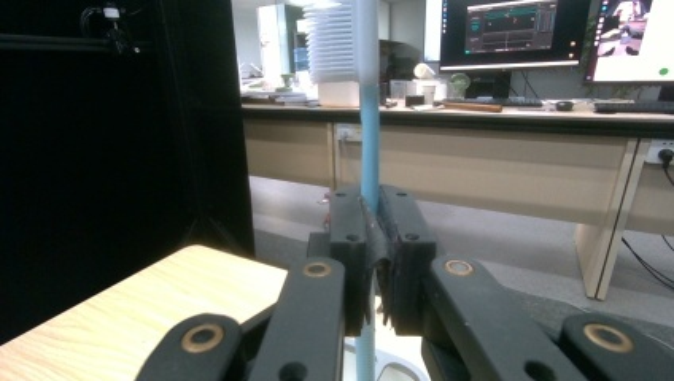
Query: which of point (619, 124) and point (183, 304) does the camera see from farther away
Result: point (619, 124)
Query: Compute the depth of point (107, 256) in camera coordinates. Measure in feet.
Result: approximately 4.2 ft
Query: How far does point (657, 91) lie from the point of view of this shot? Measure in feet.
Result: approximately 4.8 ft
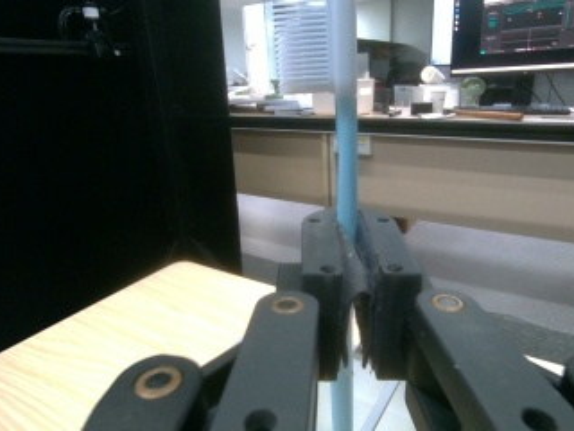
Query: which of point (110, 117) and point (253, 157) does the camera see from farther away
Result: point (253, 157)
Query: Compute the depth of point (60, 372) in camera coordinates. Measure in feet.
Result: approximately 1.4 ft
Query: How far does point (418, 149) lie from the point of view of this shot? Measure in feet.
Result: approximately 5.1 ft
